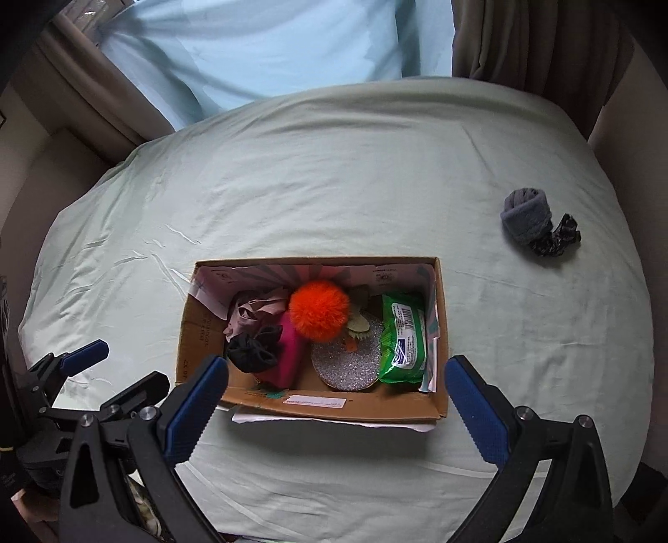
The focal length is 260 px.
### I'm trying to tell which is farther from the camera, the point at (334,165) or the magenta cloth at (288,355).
the point at (334,165)

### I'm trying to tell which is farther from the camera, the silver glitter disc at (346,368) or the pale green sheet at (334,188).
the pale green sheet

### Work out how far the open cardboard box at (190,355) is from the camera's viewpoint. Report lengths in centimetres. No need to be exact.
~29 cm

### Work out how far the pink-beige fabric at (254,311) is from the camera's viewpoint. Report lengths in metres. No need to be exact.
~0.31 m

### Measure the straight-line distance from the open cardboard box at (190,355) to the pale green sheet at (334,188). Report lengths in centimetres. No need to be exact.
~34 cm

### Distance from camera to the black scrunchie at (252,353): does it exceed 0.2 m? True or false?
true

